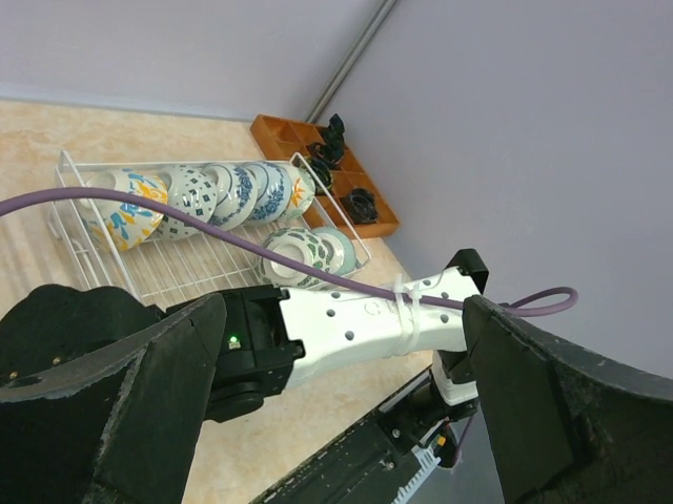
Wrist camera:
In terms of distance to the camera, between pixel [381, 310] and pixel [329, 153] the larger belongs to pixel [329, 153].
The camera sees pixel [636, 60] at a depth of 699 millimetres.
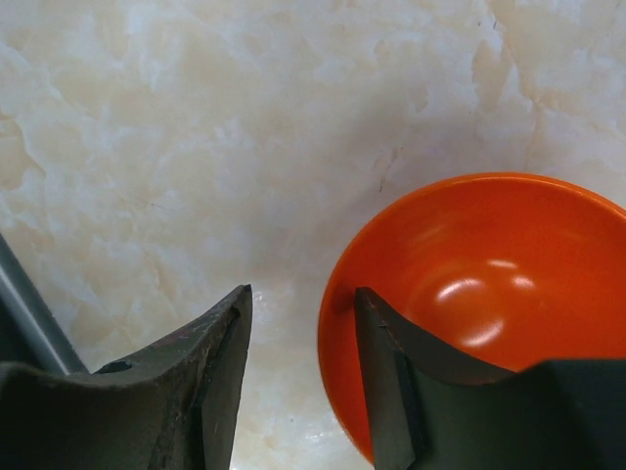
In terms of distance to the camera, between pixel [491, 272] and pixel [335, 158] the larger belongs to pixel [335, 158].
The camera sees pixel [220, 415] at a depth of 97 millimetres.
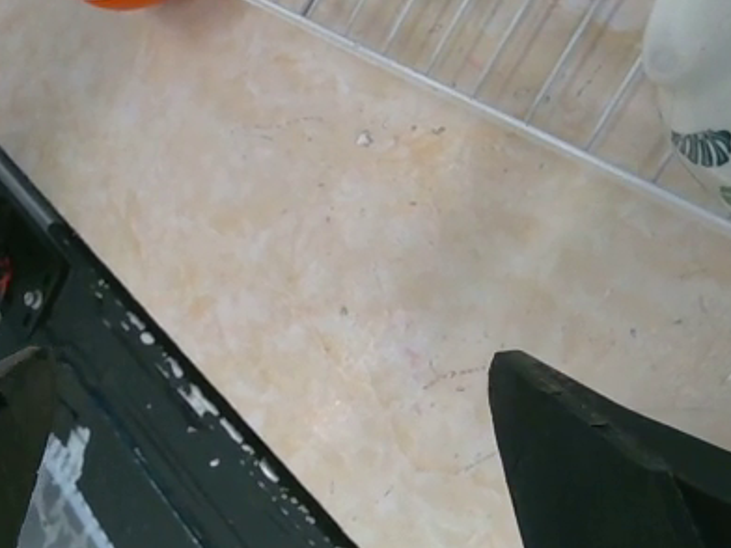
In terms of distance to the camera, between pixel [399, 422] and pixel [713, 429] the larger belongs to pixel [399, 422].
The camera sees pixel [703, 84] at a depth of 183 millimetres.
